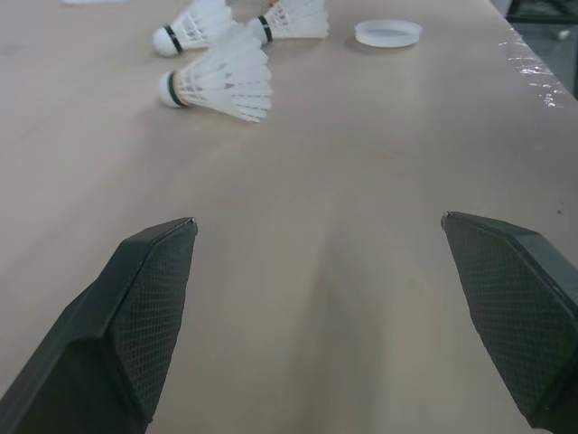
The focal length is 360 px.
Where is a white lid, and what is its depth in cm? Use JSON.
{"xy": [384, 33], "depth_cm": 36.5}
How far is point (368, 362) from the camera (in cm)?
11.8
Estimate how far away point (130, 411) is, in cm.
6.3
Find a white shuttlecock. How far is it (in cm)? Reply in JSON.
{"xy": [228, 79], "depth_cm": 23.2}
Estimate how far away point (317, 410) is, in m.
0.11
